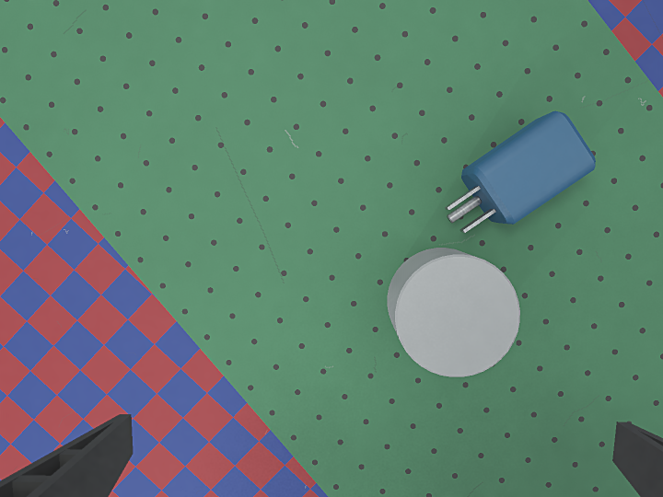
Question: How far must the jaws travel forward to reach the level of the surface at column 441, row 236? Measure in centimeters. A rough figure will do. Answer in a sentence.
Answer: The fingertips would come level with the surface at column 441, row 236 after a forward move of 15 centimeters.

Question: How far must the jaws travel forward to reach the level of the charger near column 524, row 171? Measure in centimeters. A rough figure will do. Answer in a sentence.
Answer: The fingertips would come level with the charger near column 524, row 171 after a forward move of 12 centimeters.

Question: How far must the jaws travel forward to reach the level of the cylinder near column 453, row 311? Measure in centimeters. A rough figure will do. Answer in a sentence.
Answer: The fingertips would come level with the cylinder near column 453, row 311 after a forward move of 11 centimeters.

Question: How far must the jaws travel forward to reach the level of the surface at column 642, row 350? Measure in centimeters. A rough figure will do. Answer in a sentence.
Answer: The fingertips would come level with the surface at column 642, row 350 after a forward move of 14 centimeters.

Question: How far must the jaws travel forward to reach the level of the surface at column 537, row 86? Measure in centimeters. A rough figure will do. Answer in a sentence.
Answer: The fingertips would come level with the surface at column 537, row 86 after a forward move of 15 centimeters.

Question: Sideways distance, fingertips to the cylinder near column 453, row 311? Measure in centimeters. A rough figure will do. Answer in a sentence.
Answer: The horizontal offset in the image from the tool tip to the cylinder near column 453, row 311 is 4 centimeters right.

